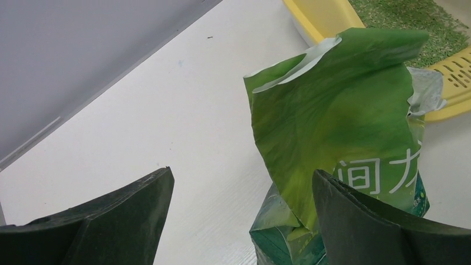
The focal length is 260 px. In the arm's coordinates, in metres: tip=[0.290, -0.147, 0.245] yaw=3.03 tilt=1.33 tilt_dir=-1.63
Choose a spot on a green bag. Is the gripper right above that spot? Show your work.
Green bag: at (340, 101)
Where the gripper would land: (268, 205)
Gap right in the image ≈ 0.060 m
Gap up in the image ≈ 0.044 m
Image right, in the arm's axes = (cos(yaw), sin(yaw)) = (cos(3.03), sin(3.03)) = (-0.994, 0.111)
Image up, in the arm's axes = (-sin(yaw), cos(yaw)) = (-0.111, -0.994)
Move = gap right · image right + gap up · image up = 0.060 · (-0.994, 0.111) + 0.044 · (-0.111, -0.994) = (-0.065, -0.037) m
New position = tip + move = (0.290, -0.147) + (-0.065, -0.037) = (0.225, -0.184) m
Length of the move = √((-0.065)² + (-0.037)²) = 0.075 m
Lined up (within 0.02 m)? 0.075 ≥ 0.02, so no
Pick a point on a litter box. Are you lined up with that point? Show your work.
Litter box: at (323, 17)
Where the gripper would land: (268, 205)
Gap right in the image ≈ 0.079 m
Gap up in the image ≈ 0.267 m
Image right, in the arm's axes = (cos(yaw), sin(yaw)) = (cos(3.03), sin(3.03)) = (-0.994, 0.111)
Image up, in the arm's axes = (-sin(yaw), cos(yaw)) = (-0.111, -0.994)
Move = gap right · image right + gap up · image up = 0.079 · (-0.994, 0.111) + 0.267 · (-0.111, -0.994) = (-0.108, -0.257) m
New position = tip + move = (0.290, -0.147) + (-0.108, -0.257) = (0.182, -0.404) m
Length of the move = √((-0.108)² + (-0.257)²) = 0.279 m
Lined up (within 0.02 m)? 0.279 ≥ 0.02, so no
